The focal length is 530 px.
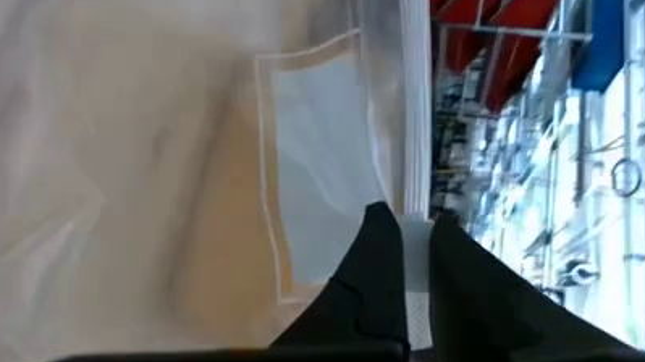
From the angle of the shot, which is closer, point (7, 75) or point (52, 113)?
point (7, 75)

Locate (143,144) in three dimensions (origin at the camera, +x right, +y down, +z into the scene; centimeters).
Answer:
(-10.8, -2.3, 32.6)

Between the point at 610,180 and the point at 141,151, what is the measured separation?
14.580 ft

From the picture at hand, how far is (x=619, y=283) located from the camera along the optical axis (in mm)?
3882

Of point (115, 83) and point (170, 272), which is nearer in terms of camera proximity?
point (115, 83)

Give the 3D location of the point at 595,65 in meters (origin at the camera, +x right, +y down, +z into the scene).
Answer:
(1.538, -0.649, 2.791)

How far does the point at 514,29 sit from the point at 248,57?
279.3 cm

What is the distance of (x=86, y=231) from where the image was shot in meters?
0.289

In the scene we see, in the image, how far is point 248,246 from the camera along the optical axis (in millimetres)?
408

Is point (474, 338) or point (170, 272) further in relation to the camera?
point (170, 272)

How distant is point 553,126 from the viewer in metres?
4.302

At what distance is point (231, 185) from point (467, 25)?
108.15 inches

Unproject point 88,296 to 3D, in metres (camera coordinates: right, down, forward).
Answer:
(-0.128, 0.063, 0.301)

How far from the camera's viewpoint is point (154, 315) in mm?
377

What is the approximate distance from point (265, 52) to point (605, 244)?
14.118ft

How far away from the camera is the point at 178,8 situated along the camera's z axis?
1.098ft

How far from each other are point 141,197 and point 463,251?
0.282m

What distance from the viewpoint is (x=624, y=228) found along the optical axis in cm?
388.7

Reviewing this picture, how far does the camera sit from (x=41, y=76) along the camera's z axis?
0.785ft

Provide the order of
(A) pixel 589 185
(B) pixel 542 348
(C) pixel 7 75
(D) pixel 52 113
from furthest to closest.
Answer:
(A) pixel 589 185 → (D) pixel 52 113 → (C) pixel 7 75 → (B) pixel 542 348

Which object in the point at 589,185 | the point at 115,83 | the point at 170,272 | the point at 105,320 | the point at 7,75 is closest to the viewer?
the point at 7,75

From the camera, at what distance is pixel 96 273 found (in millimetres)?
305

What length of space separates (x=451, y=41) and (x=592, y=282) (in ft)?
8.105
